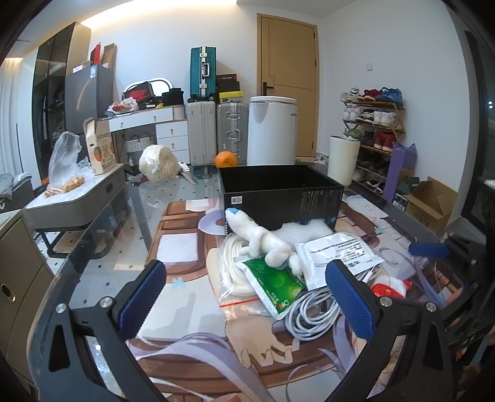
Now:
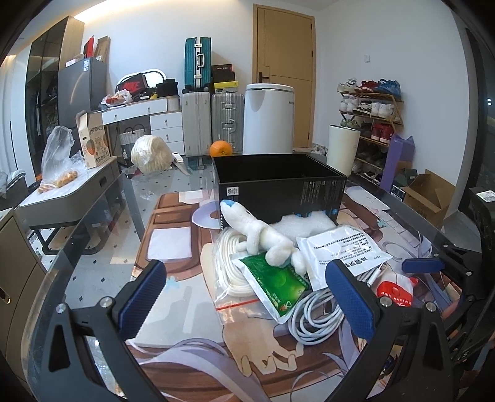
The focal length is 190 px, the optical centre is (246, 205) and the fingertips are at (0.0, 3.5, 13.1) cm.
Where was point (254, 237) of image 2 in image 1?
[255, 242]
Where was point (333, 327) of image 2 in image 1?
[327, 325]
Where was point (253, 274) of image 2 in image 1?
[254, 275]
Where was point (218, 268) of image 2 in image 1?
[222, 270]
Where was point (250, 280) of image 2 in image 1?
[251, 280]
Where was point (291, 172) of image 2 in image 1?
[292, 182]
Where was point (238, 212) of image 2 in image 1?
[241, 219]
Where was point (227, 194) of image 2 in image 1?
[232, 203]
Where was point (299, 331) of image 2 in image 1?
[296, 328]
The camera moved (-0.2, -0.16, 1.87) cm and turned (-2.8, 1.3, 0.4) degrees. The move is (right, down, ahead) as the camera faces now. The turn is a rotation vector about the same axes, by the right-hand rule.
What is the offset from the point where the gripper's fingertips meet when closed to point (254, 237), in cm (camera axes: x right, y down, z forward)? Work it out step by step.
Match in image 1: (255, 242)
Lens distortion: small
Corrected for the turn = (255, 242) rotated by (2.8, -1.3, -0.4) degrees = (251, 232)
Shift in y = 232 - 237 = -5 px, too small to triangulate
Depth by eye: about 16.7 cm
Right of the camera = (x - centre x) * depth / focal length = (254 - 246) * 16.7 / 190 = 0.7 cm
Down from the camera = (y - centre y) * depth / focal length = (237 - 205) * 16.7 / 190 = 2.8 cm
Offset = (right, down, depth) - fingertips = (0.7, 2.8, 16.7) - (0.0, 3.5, 13.1) = (0.7, -0.7, 3.6) cm
Between the fingers? no
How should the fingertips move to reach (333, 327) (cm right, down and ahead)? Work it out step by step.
Match in image 1: (327, 325)
Lens distortion: too large to triangulate
Depth by eye: about 12.0 cm
Right of the camera: about 7.1 cm
Down from the camera: about 10.0 cm
Offset = (right, down, depth) - fingertips = (7.1, 10.0, 12.0) - (0.0, 3.5, 13.1) = (7.1, 6.5, -1.1) cm
Between the fingers? no
